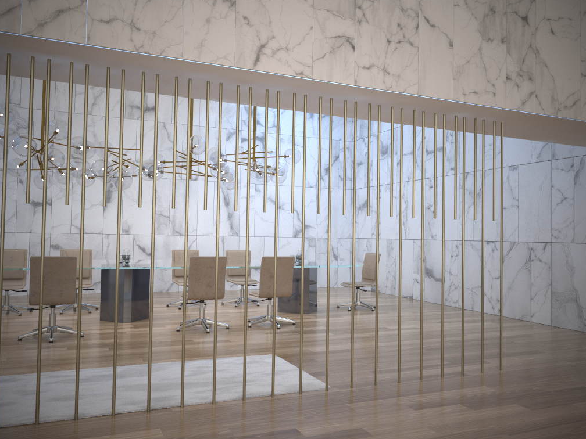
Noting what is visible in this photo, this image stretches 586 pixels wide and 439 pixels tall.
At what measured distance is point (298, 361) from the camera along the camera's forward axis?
526cm

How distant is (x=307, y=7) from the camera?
13.1 ft

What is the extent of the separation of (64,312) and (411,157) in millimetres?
7338

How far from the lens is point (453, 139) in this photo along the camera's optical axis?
9836mm

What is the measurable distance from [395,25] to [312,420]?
126 inches

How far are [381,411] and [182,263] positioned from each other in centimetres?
473

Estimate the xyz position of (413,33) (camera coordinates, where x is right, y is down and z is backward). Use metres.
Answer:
(1.03, -1.58, -4.38)

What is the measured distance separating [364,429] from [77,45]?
3.16 m

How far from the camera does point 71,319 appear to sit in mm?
7531

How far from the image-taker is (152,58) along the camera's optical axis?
141 inches

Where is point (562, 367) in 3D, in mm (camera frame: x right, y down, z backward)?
(2714, 1496, -5197)

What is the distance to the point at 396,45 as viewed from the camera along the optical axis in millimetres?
4307

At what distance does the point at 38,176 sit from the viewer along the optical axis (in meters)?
7.69

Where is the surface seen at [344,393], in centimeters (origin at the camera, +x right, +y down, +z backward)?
(42, 142, -422)

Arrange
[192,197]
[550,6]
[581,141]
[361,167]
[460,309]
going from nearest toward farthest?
[550,6] → [581,141] → [460,309] → [192,197] → [361,167]

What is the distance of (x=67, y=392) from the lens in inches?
159

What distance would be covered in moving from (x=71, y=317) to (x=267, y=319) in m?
2.97

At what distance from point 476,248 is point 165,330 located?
5.58m

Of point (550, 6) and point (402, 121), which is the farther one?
point (550, 6)

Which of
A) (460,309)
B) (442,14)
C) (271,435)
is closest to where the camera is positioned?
(271,435)

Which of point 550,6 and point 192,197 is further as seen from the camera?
point 192,197

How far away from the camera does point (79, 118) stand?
10735 millimetres

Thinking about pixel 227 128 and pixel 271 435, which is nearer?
pixel 271 435
